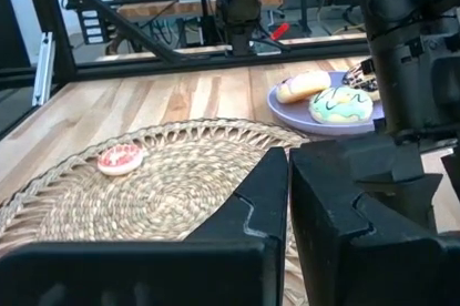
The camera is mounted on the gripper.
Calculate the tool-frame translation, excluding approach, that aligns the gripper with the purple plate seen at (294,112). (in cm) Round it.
right 4 cm, then down 13 cm
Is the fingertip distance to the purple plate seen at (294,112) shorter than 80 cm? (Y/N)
Y
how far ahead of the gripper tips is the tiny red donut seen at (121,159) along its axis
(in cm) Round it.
26 cm
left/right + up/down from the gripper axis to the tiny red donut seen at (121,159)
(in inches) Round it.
left 7 in, then down 6 in
